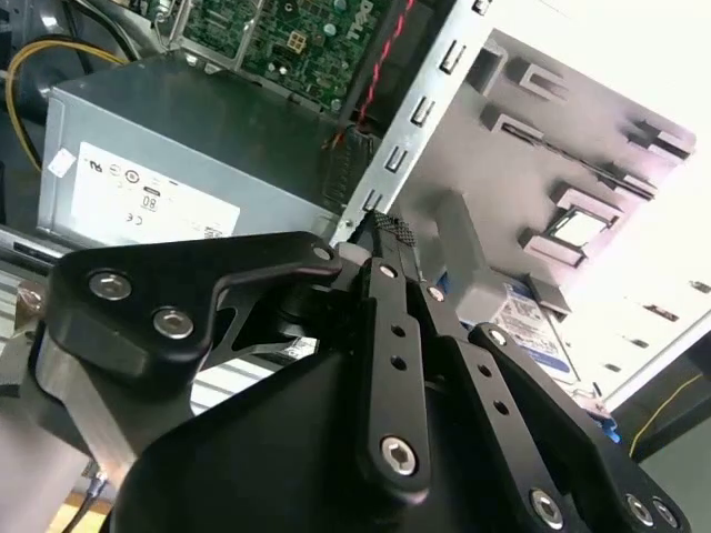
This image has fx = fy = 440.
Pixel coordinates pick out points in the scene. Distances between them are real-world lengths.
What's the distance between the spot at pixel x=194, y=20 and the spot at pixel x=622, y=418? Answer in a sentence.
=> In the real scene, the spot at pixel x=194, y=20 and the spot at pixel x=622, y=418 are separated by 2.000 m, point to point.
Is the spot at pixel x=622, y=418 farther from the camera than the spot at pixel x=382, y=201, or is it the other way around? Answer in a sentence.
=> Of the spot at pixel x=622, y=418 and the spot at pixel x=382, y=201, the one farther from the camera is the spot at pixel x=622, y=418.
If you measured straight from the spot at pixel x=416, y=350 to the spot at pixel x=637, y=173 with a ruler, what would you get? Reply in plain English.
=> Straight-line distance, the spot at pixel x=416, y=350 to the spot at pixel x=637, y=173: 0.347 m.
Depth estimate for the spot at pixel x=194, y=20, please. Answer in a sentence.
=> The spot at pixel x=194, y=20 sits 0.295 m from the camera.
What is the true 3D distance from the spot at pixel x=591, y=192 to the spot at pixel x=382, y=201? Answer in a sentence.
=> The distance separating the spot at pixel x=591, y=192 and the spot at pixel x=382, y=201 is roughly 0.249 m.
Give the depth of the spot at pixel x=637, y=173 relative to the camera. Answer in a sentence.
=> The distance between the lens and the spot at pixel x=637, y=173 is 0.351 m.
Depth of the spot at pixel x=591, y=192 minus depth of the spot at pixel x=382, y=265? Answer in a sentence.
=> The depth gap between the spot at pixel x=382, y=265 and the farther spot at pixel x=591, y=192 is 0.233 m.
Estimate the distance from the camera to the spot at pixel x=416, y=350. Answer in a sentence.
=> Along the camera's viewing axis, the spot at pixel x=416, y=350 is 0.094 m out.
